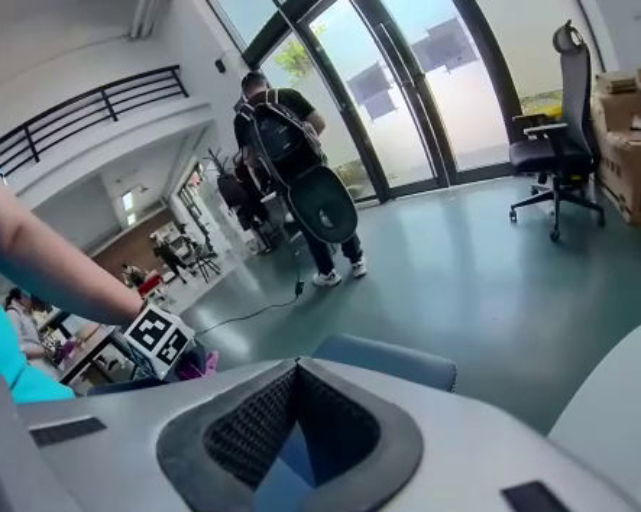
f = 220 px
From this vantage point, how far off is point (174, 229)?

614.4 cm.

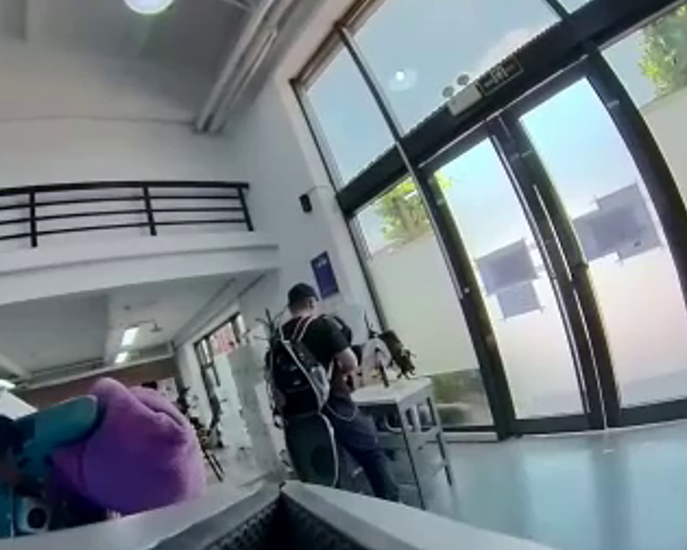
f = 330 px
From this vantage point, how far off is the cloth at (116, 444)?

19.2 cm.

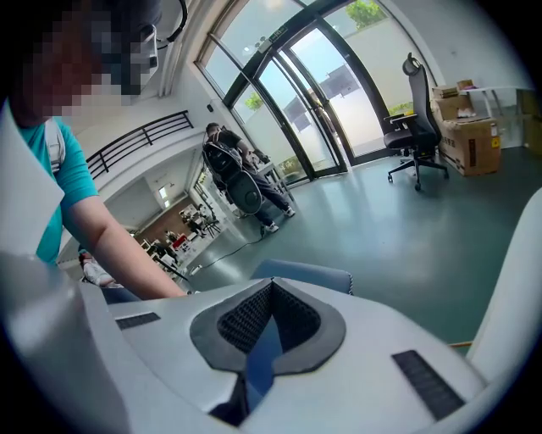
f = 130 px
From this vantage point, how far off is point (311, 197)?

205.9 cm.

